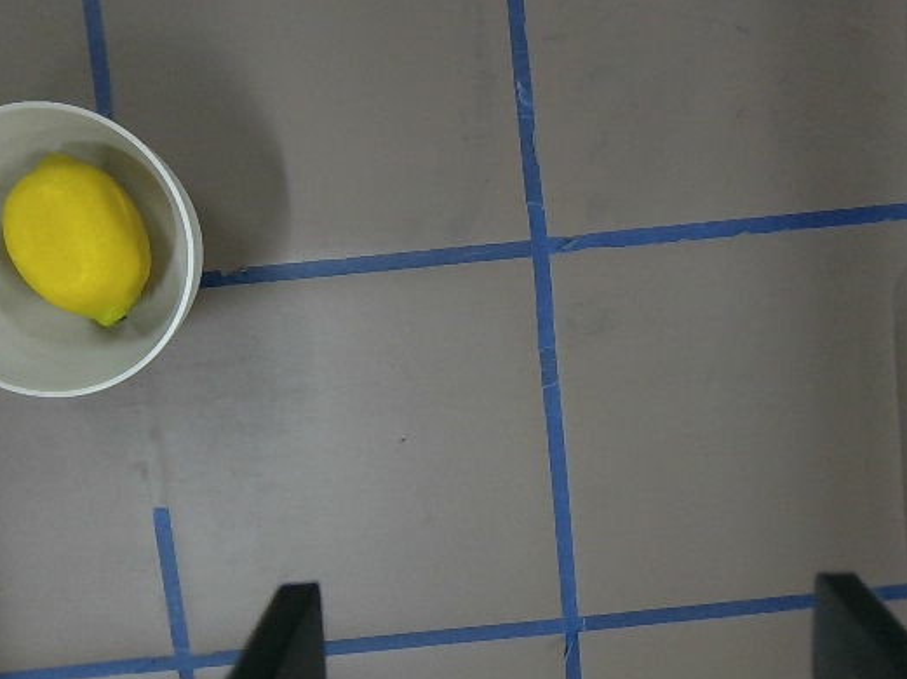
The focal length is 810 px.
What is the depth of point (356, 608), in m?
0.51
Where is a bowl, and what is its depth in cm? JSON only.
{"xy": [21, 343], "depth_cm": 44.9}
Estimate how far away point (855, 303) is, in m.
0.49
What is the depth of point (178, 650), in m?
0.51
